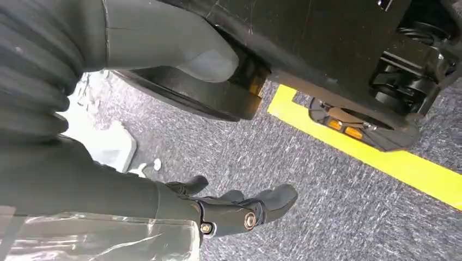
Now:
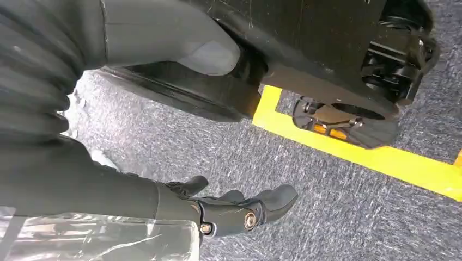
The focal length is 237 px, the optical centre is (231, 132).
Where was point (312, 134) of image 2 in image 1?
[327, 129]
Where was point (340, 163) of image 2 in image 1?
[352, 162]
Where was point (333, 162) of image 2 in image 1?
[345, 160]
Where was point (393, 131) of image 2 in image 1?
[412, 136]
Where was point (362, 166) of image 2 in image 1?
[373, 168]
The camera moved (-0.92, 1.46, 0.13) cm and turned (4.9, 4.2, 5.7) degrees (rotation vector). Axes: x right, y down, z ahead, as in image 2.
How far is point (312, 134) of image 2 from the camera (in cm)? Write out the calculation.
In image 1: (327, 129)
Lens distortion: small
Without the rotation = (327, 129) rotated by (-4.9, -4.2, -5.7) degrees = (308, 141)
Disparity in y = 141 - 134 = 7 px, too small to triangulate
Depth by eye ~ 49.7 cm
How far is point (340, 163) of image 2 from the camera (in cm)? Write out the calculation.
In image 1: (352, 162)
Lens distortion: small
Without the rotation = (352, 162) rotated by (-4.9, -4.2, -5.7) degrees = (335, 170)
Disparity in y = 170 - 163 = 7 px, too small to triangulate
Depth by eye ~ 46.2 cm
